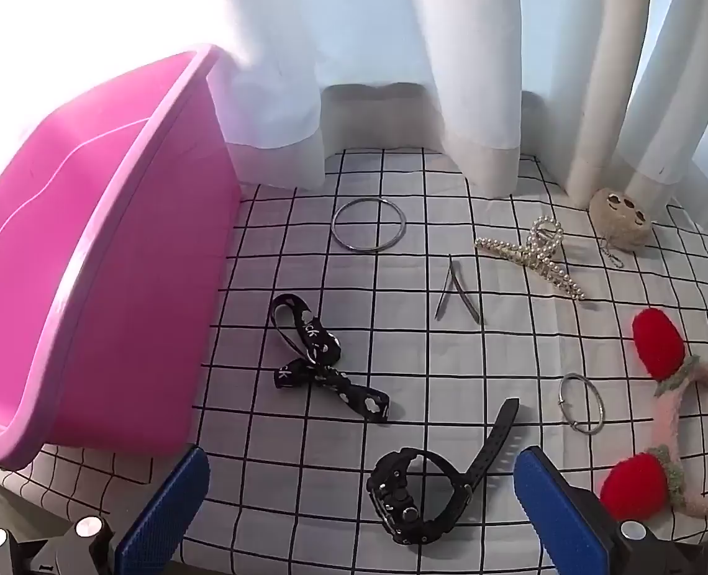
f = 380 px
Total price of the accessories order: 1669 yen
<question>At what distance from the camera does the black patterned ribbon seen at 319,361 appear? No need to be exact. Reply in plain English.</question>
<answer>It's 0.30 m away.</answer>
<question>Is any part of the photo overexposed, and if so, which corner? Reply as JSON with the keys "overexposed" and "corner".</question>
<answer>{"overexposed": true, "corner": "top left"}</answer>
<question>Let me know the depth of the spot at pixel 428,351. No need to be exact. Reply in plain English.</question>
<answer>About 0.31 m.</answer>
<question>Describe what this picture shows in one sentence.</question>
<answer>A pink bin stands beside a black watch, a patterned ribbon, metal rings, a pearl hair clip and other small accessories on a white cloth with a black grid, with pale curtains behind.</answer>
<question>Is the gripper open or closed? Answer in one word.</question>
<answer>Open</answer>
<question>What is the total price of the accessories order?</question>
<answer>The total price is 1669 yen.</answer>
